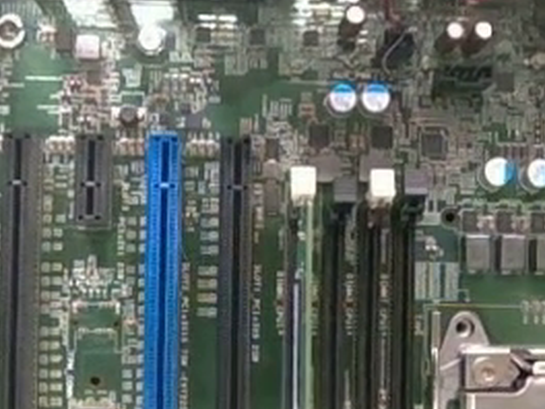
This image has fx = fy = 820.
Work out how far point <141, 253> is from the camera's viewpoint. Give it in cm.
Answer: 24 centimeters
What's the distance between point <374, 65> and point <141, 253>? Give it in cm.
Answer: 9 centimeters
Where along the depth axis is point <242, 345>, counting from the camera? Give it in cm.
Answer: 23 centimeters
